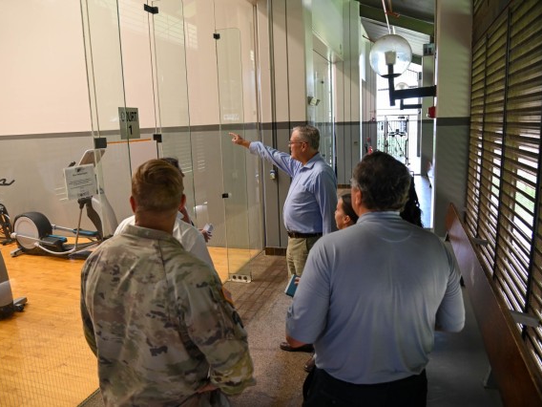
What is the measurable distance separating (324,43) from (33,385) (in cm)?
647

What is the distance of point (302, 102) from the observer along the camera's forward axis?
15.9ft

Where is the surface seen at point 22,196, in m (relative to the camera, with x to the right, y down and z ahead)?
(-3.67, -0.11, 6.30)

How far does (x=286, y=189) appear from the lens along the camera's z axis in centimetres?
511

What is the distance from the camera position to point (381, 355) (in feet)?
4.58

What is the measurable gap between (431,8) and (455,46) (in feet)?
11.7

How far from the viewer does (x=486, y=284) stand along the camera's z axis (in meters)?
2.12

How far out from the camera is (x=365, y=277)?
4.40 ft

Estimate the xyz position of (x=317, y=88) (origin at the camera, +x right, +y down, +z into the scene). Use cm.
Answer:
(78, -194, 722)

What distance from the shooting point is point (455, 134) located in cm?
407

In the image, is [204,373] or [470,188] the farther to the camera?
[470,188]

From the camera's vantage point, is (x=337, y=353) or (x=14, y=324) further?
(x=14, y=324)

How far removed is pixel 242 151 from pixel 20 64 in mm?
3779

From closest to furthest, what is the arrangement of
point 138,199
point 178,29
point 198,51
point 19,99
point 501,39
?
point 138,199 → point 501,39 → point 178,29 → point 198,51 → point 19,99

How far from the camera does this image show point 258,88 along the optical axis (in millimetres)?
4980

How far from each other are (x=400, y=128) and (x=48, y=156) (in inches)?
469

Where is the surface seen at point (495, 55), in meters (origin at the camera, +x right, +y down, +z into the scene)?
(1.47, -0.96, 2.79)

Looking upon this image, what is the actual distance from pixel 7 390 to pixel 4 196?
443cm

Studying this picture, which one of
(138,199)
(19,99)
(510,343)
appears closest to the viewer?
(138,199)

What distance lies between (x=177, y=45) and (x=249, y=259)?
245 cm

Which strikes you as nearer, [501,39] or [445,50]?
[501,39]

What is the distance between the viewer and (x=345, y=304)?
1.37 meters

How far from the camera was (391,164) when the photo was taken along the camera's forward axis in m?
1.40
